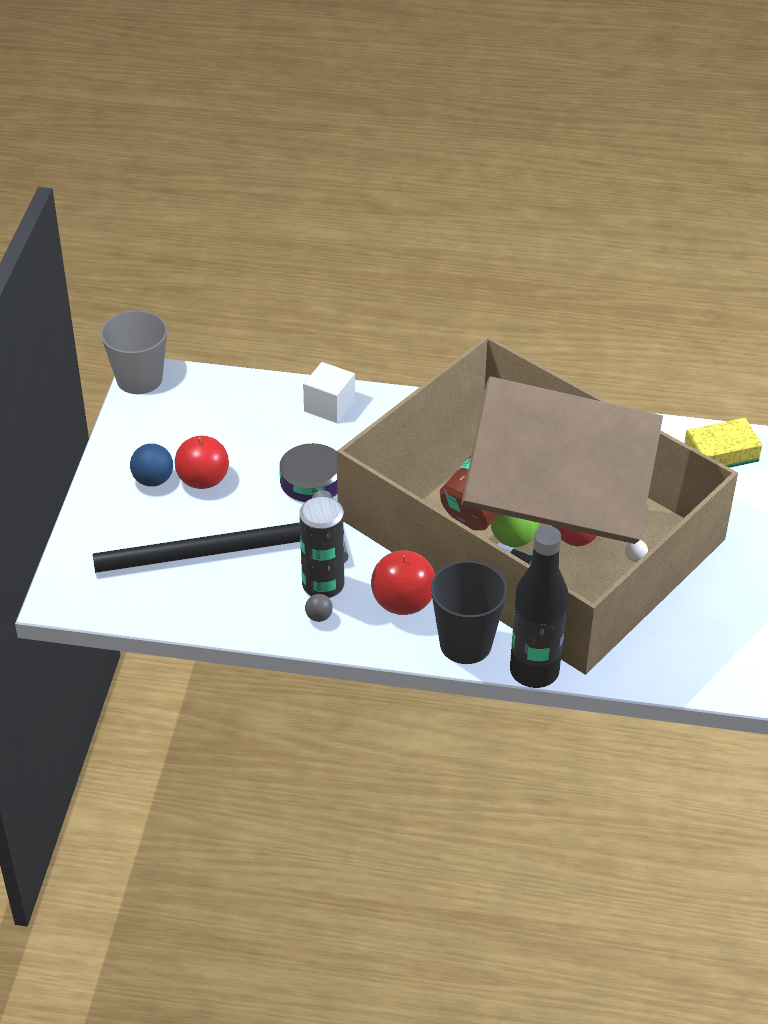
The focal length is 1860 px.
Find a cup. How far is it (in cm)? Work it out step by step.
Position in the image: (136, 349)
Opposite edges: (134, 310), (134, 393)
Size in pixels = 393 − 310 = 83 px
Physical size ≈ 11.5 cm
Distance = focal length × physical size / size in pixels = 1860 × 11.5 / 83 = 257.7 cm
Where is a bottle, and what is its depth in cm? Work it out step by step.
Position in the image: (540, 614)
Opposite edges: (515, 604), (566, 609)
Size in pixels = √((566 − 515)² + (609 − 604)²) = 51 px
Physical size ≈ 5.8 cm
Distance = focal length × physical size / size in pixels = 1860 × 5.8 / 51 = 211.5 cm
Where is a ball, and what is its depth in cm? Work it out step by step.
Position in the image: (151, 465)
Opposite edges: (151, 443), (151, 486)
Size in pixels = 486 − 443 = 43 px
Physical size ≈ 5.6 cm
Distance = focal length × physical size / size in pixels = 1860 × 5.6 / 43 = 242.2 cm
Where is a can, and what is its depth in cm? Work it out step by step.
Position in the image: (322, 546)
Opposite edges: (301, 547), (343, 547)
Size in pixels = 343 − 301 = 42 px
Physical size ≈ 5.1 cm
Distance = focal length × physical size / size in pixels = 1860 × 5.1 / 42 = 225.9 cm
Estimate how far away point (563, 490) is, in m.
2.256
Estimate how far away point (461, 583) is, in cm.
224.7
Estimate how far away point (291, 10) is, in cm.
462.9
